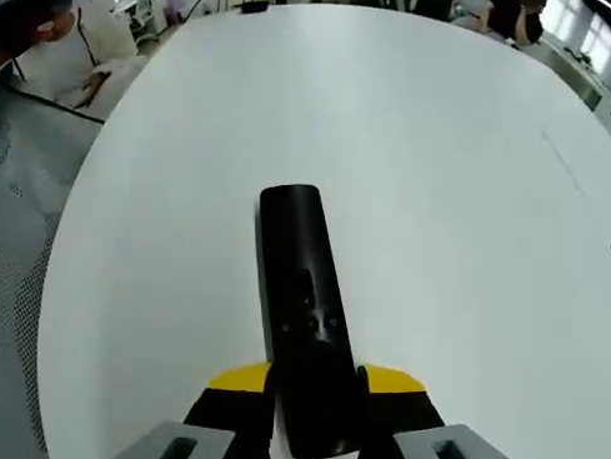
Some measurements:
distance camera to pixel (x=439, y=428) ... 0.05 m
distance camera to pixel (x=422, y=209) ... 0.17 m
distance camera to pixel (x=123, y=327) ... 0.13 m
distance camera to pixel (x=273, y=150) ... 0.20 m
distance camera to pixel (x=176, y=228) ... 0.17 m
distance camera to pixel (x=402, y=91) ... 0.25 m
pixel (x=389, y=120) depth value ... 0.22 m
